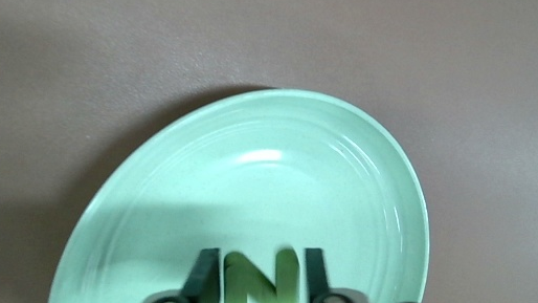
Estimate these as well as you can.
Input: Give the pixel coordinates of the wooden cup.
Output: Can't see any wooden cup
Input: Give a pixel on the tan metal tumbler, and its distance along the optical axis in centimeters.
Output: No tan metal tumbler visible
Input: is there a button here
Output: No
Input: Does the hand's line of travel pass the green plate @ (265, 152) at a distance of 2 centimeters or less?
Output: No
